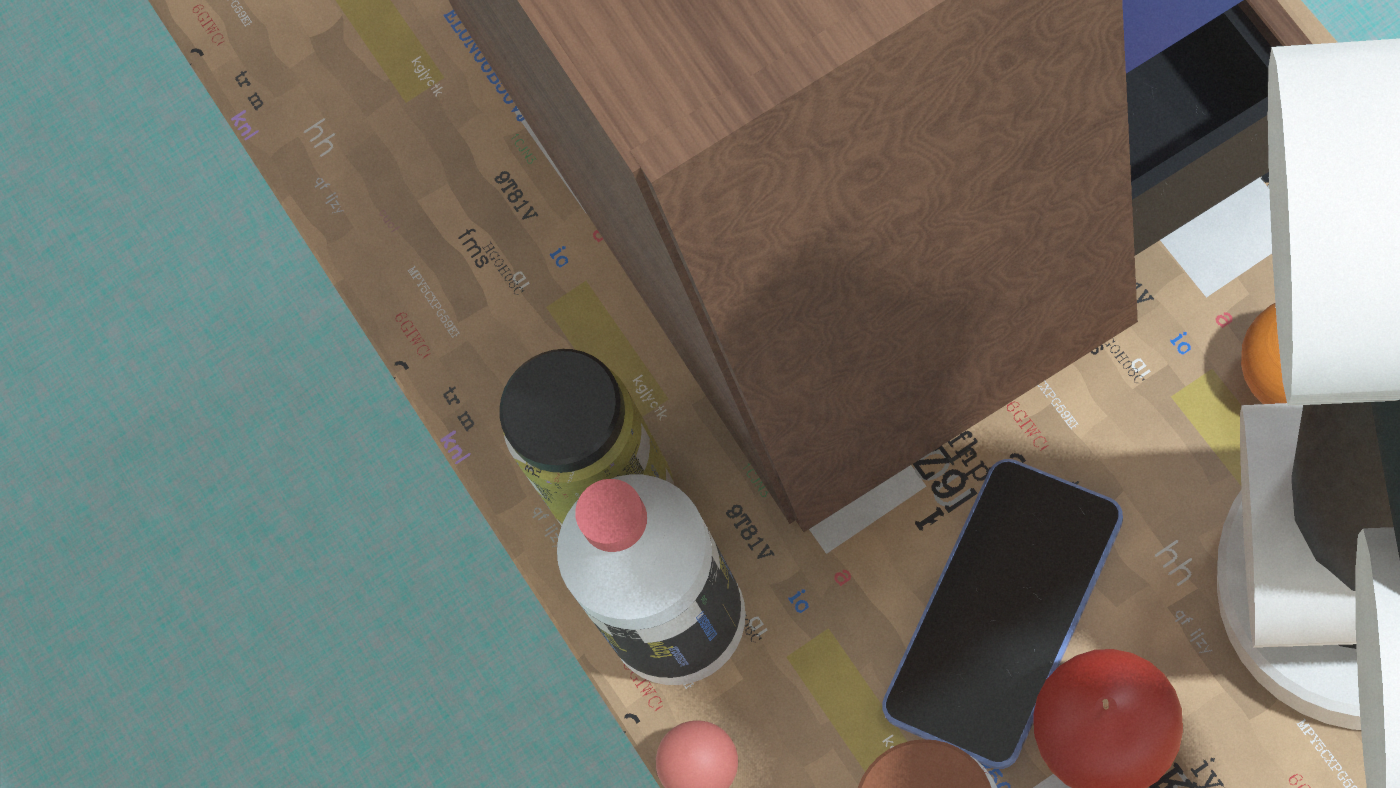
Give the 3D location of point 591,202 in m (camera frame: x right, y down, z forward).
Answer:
(-0.054, -0.094, 1.362)

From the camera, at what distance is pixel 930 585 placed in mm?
1365

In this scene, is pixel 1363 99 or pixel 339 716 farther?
pixel 339 716

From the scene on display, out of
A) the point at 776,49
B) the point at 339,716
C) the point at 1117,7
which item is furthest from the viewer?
the point at 339,716

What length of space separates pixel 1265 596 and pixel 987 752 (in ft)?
0.61

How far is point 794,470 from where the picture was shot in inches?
51.48

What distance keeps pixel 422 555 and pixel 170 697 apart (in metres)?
0.25

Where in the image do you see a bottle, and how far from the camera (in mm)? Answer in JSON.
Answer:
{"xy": [651, 578], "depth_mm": 1244}

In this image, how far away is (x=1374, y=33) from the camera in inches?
94.04

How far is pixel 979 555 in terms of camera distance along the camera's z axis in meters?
1.36

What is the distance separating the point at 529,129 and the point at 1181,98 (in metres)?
0.35

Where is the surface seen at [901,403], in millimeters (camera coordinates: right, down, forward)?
(96, 5, 1311)

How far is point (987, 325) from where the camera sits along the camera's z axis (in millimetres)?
1287

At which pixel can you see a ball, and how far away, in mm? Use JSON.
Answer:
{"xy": [696, 757], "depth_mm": 1314}

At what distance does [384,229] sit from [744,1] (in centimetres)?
50.8

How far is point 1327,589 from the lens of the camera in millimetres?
1191

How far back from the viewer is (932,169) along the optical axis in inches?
43.83

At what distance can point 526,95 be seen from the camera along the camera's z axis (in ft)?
4.41

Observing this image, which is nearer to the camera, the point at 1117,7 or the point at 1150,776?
the point at 1117,7
